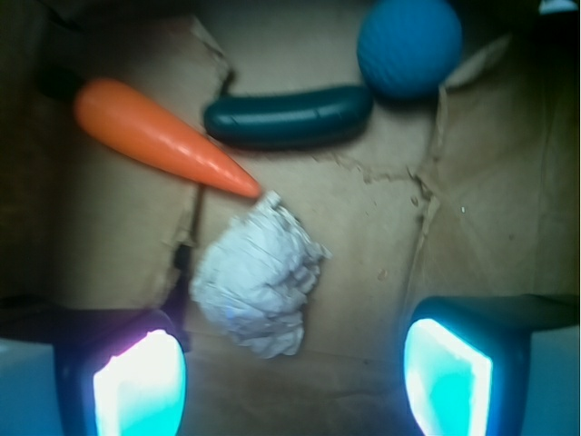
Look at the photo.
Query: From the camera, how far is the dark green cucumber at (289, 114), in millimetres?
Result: Maybe 122 mm.
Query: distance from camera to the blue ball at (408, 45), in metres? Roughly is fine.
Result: Estimated at 0.10 m.
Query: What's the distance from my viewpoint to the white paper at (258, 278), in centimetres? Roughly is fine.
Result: Around 10 cm.
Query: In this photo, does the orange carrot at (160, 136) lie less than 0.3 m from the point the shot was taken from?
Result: Yep
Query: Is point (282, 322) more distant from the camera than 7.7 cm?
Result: Yep
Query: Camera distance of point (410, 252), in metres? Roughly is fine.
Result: About 0.13 m.
